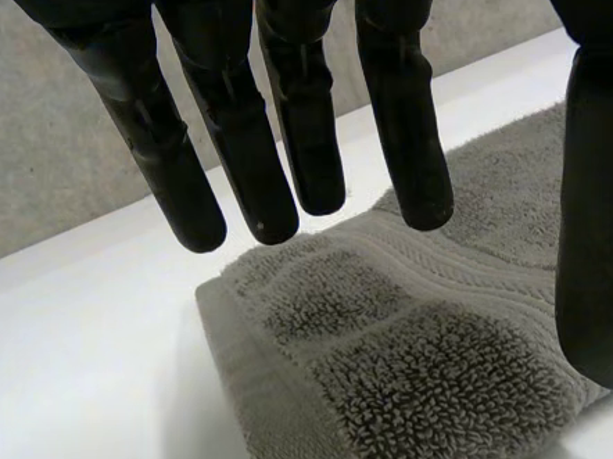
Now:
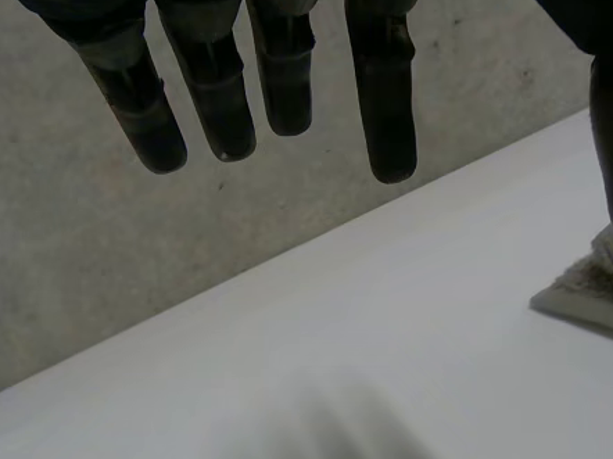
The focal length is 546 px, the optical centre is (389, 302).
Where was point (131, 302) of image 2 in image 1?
[64, 205]
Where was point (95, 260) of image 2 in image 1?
[21, 154]
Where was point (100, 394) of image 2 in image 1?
[25, 292]
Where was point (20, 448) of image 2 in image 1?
out of view
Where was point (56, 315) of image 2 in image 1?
out of view
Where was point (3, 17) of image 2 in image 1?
out of view
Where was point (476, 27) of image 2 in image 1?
out of view
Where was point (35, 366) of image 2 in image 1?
out of view
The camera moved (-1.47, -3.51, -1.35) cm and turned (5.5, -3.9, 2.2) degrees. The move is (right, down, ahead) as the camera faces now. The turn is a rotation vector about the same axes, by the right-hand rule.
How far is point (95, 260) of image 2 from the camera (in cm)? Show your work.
Same point in image 1: (21, 154)
Lens distortion: small
Corrected for the turn = (21, 154) rotated by (-5.5, 3.9, -2.2) degrees = (75, 226)
Parallax in y = 226 - 260 = -34 px
Pixels from centre = 226 - 302 = -76 px
Depth = (focal length · move down - pixels from centre · move ahead) / parallax = (546 · (-3.51) - (-76) · (-1.35)) / (-34) = (-1916.46 - 102.6) / (-34) = -2019.06 / (-34) = 59.4 cm
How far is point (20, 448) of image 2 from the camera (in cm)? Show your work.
Same point in image 1: out of view, so can't triangulate
Estimated depth ≈ 43.8 cm
